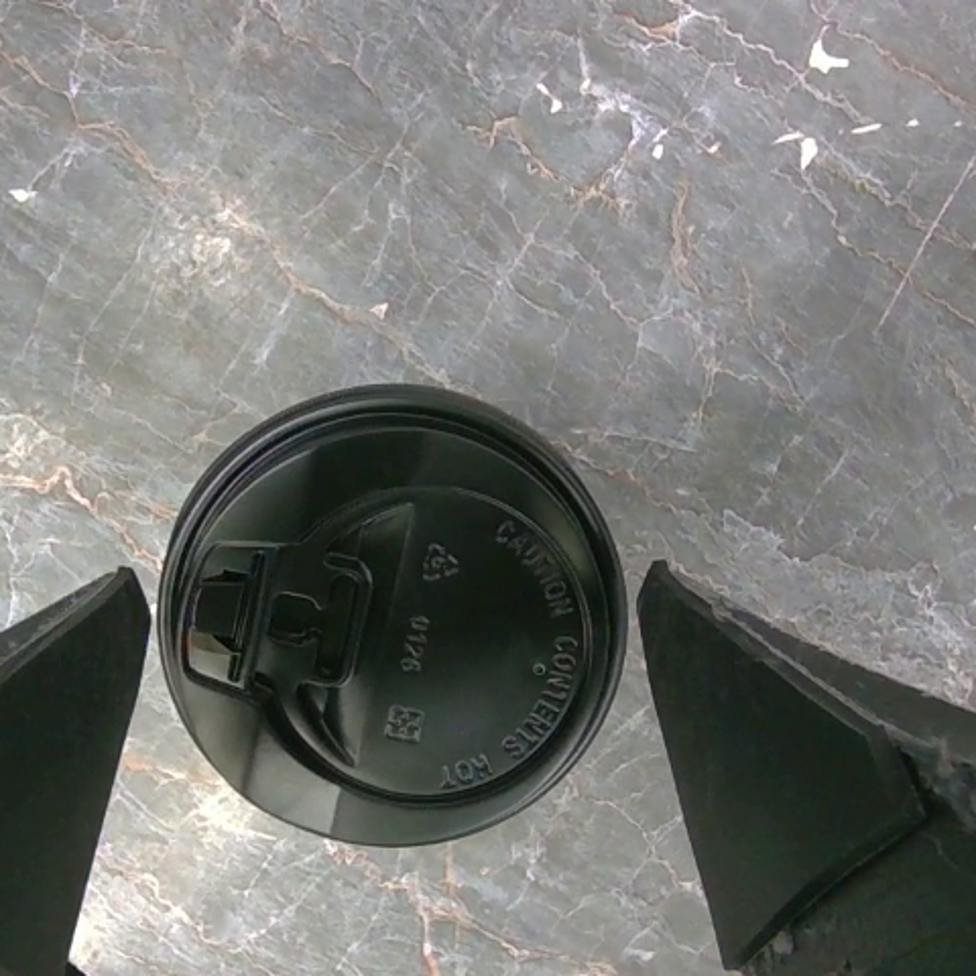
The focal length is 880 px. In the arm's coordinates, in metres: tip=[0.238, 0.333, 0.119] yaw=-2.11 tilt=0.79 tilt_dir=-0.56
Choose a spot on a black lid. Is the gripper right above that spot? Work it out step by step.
Black lid: pixel (395, 611)
Where the gripper would land: (390, 581)
Error right in the image ≈ 0.001 m
Error up in the image ≈ -0.005 m
Image right, in the arm's axes = (cos(yaw), sin(yaw)) = (cos(-2.11), sin(-2.11)) = (-0.513, -0.858)
Image up, in the arm's axes = (-sin(yaw), cos(yaw)) = (0.858, -0.513)
Move = error right × image right + error up × image up = 0.001 × (-0.513, -0.858) + (-0.005) × (0.858, -0.513) = (-0.005, 0.002) m
Goal = tip + move = (0.238, 0.333) + (-0.005, 0.002) = (0.233, 0.335) m
Length of the move = √((-0.005)² + 0.002²) = 0.005 m
Lined up (within 0.02 m)? 0.005 < 0.02, so yes
